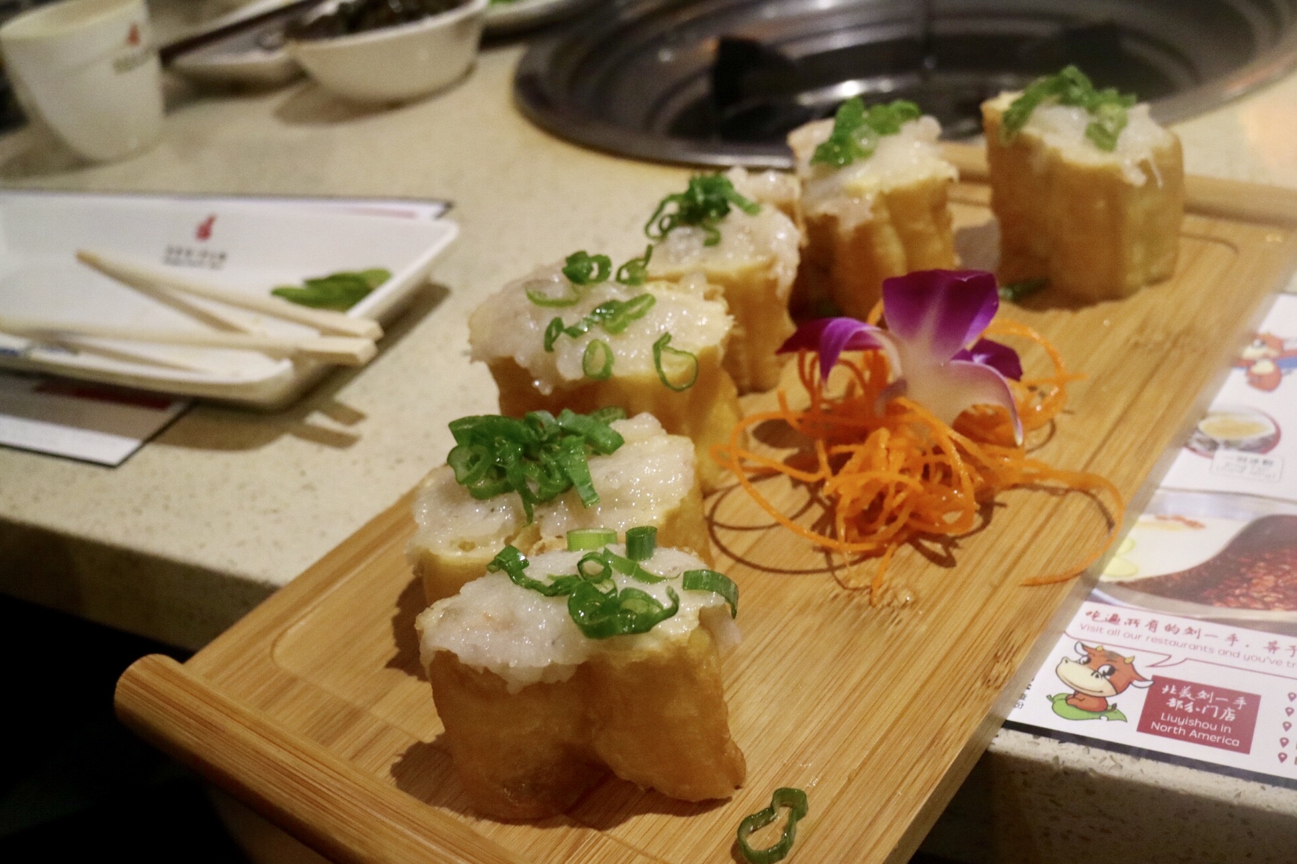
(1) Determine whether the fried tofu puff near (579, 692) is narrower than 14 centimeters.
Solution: Yes.
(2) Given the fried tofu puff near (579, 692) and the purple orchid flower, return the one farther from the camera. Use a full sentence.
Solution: Of the fried tofu puff near (579, 692) and the purple orchid flower, the more distant from the viewpoint is the purple orchid flower.
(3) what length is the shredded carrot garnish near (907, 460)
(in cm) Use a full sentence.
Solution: From one end to the other, the shredded carrot garnish near (907, 460) is roughly 9.4 centimeters.
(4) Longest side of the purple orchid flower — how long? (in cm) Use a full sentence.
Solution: Taking its longest dimension, the purple orchid flower measures about 5.1 centimeters.
